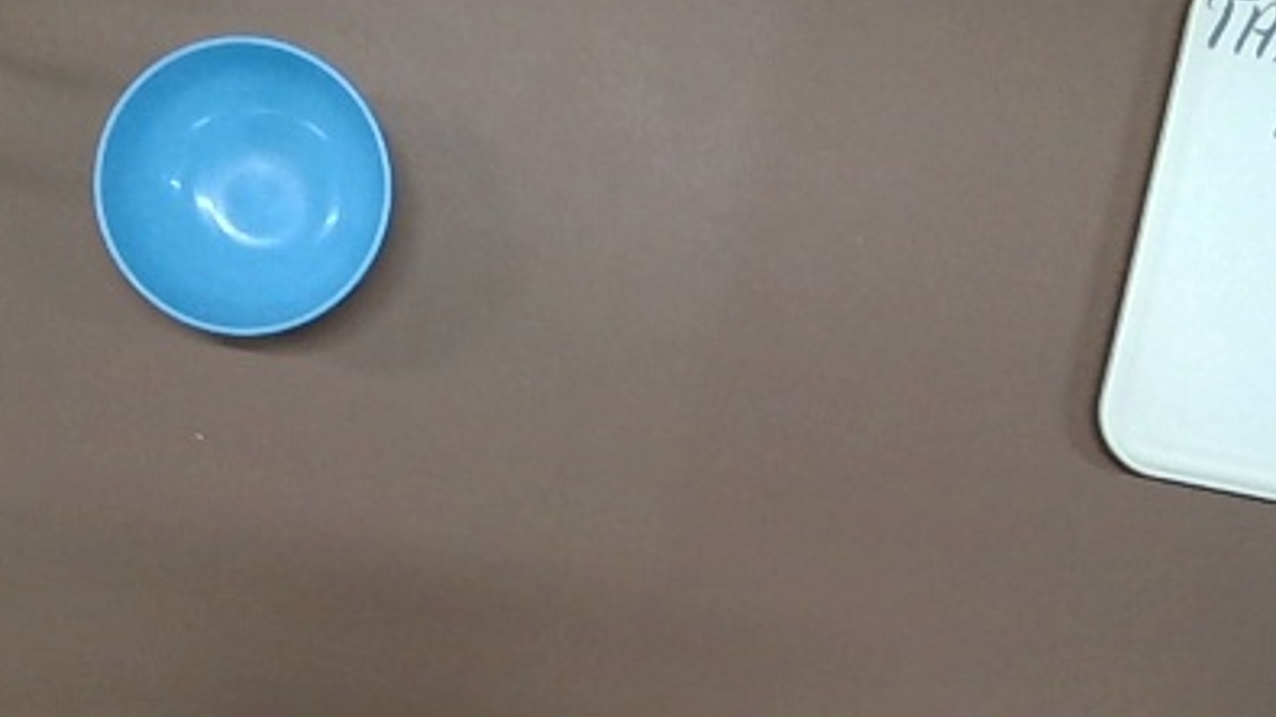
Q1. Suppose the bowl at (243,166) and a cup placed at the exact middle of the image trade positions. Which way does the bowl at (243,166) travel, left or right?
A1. Right

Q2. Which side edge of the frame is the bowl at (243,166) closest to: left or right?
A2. Left

